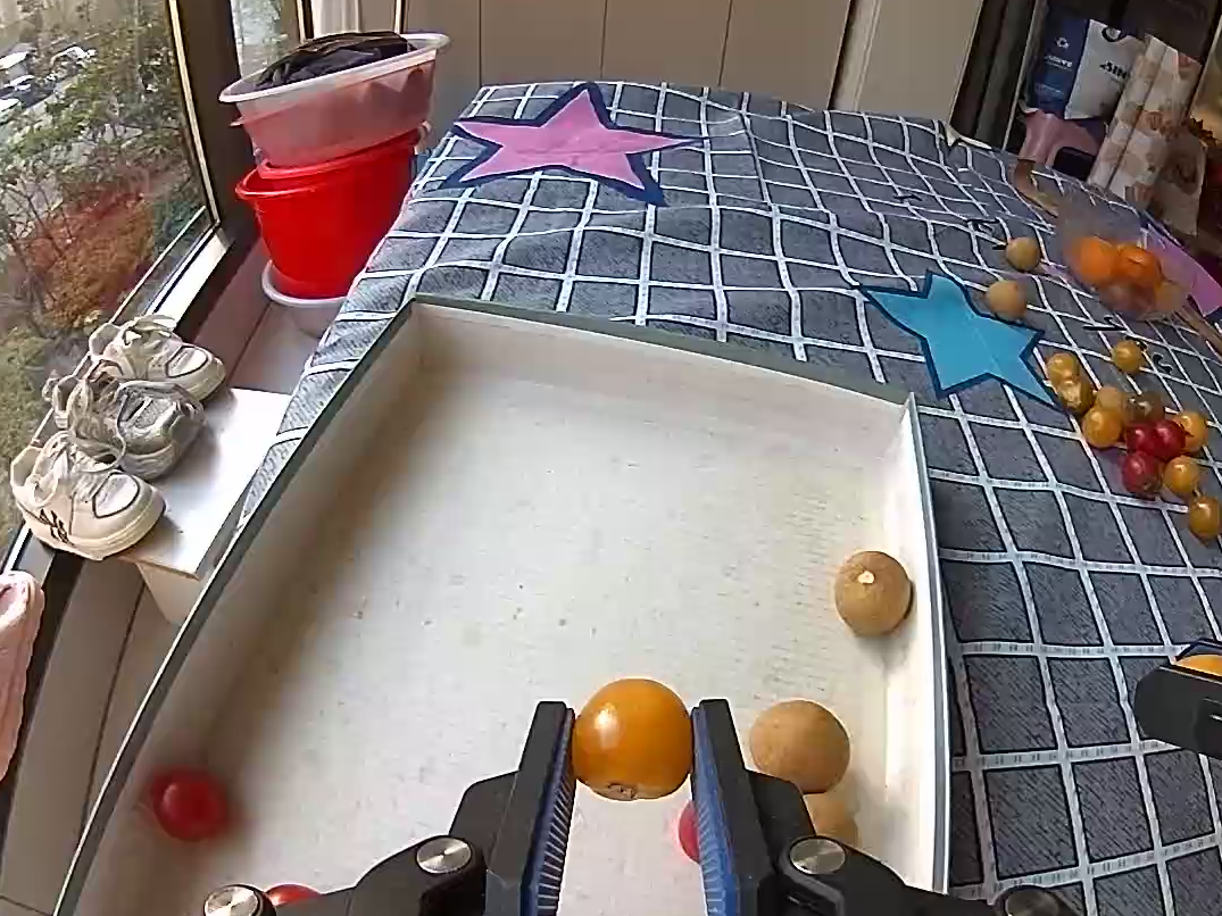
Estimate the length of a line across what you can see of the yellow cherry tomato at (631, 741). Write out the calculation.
Real span ≈ 2.2 cm
Endpoints: (631, 677), (631, 801)
Span in the image = 801 - 677 = 124 px
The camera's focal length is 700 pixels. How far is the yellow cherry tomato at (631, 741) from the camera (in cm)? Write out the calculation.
Distance from the camera = focal length · real span / span in the image = 700 · 2.2 / 124 = 12.4 cm
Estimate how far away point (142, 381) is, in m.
0.669
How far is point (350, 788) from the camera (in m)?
0.178
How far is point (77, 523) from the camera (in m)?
0.587
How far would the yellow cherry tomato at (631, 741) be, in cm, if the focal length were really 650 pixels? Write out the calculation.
Distance from the camera = focal length · real span / span in the image = 650 · 2.2 / 124 = 11.5 cm
